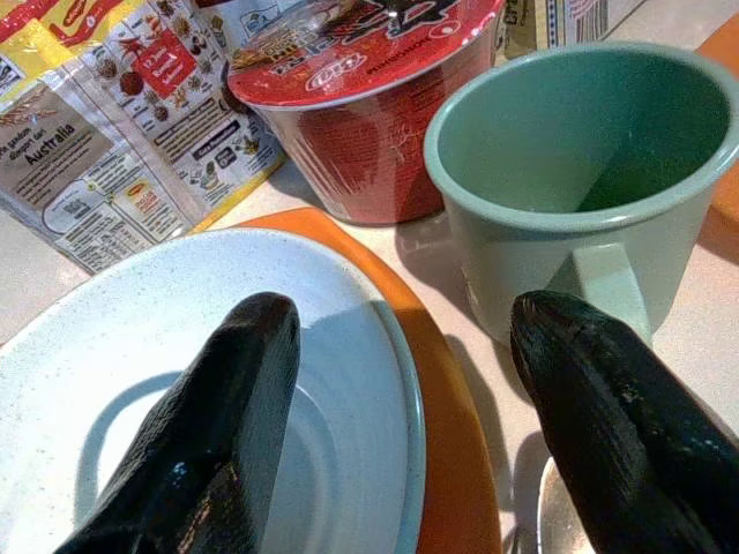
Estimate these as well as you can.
Depth comparison between the red instant-noodle cup at [357, 92] and the point at [179, 49]: which is farther?
Answer:
Between the red instant-noodle cup at [357, 92] and the point at [179, 49], the one lying at greater depth is the point at [179, 49].
Depth comparison between the point at [581, 409] and the point at [328, 124]: which is farther?
Answer:
Between the point at [581, 409] and the point at [328, 124], the one lying at greater depth is the point at [328, 124].
Depth comparison between the point at [367, 229] and the green mug at [584, 173]: which is farther?
Answer:
Between the point at [367, 229] and the green mug at [584, 173], the one lying at greater depth is the point at [367, 229].
